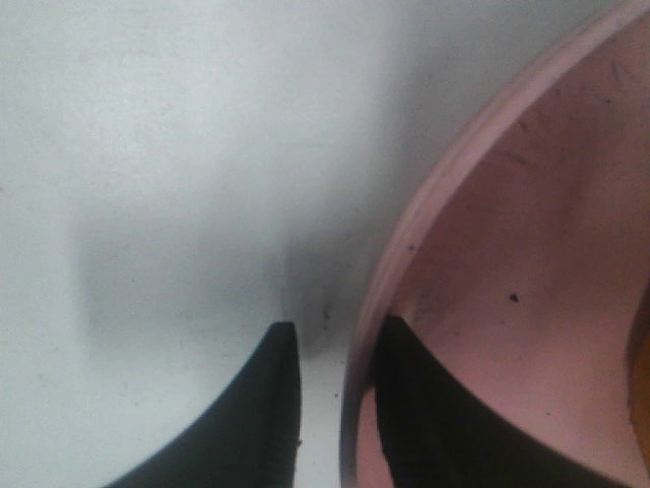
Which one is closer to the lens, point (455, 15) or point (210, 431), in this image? point (210, 431)
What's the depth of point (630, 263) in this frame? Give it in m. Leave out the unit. 0.109
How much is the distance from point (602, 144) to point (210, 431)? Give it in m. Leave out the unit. 0.087
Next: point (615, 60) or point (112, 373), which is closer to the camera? point (615, 60)
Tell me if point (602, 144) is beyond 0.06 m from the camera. yes
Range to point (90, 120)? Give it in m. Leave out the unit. 0.105
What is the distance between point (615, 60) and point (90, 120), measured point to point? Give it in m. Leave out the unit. 0.102
